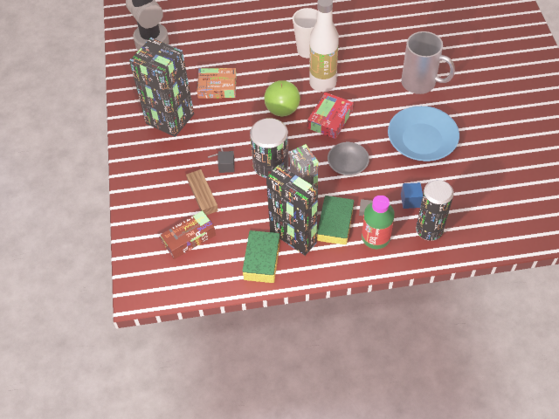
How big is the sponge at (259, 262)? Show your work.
Actual size ≈ 9.5 cm
Opposite edges: (257, 280), (264, 232)
Apparent size = √((264 - 257)² + (280 - 232)²) = 49 px
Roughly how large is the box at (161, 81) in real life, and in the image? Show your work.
Actual size ≈ 21.3 cm
Opposite edges: (150, 37), (176, 134)
Apparent size = √((176 - 150)² + (134 - 37)²) = 100 px
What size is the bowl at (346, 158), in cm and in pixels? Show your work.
Actual size ≈ 8.4 cm
Opposite edges: (327, 158), (369, 158)
Apparent size = 369 - 327 = 42 px
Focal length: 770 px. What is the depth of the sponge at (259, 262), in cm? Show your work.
Depth = focal length · actual size / apparent size = 770 · 9.5 / 49 = 149.3 cm
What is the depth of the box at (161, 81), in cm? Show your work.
Depth = focal length · actual size / apparent size = 770 · 21.3 / 100 = 164.0 cm
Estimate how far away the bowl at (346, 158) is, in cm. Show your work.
Depth = focal length · actual size / apparent size = 770 · 8.4 / 42 = 154.0 cm
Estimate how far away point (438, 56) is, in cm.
161.8
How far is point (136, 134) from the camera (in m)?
1.659
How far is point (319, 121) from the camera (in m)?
1.628
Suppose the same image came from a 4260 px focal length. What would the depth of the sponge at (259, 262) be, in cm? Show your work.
Depth = focal length · actual size / apparent size = 4260 · 9.5 / 49 = 825.9 cm
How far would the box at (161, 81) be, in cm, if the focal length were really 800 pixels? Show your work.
Depth = focal length · actual size / apparent size = 800 · 21.3 / 100 = 170.4 cm
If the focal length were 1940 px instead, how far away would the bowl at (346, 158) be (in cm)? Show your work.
Depth = focal length · actual size / apparent size = 1940 · 8.4 / 42 = 388.0 cm
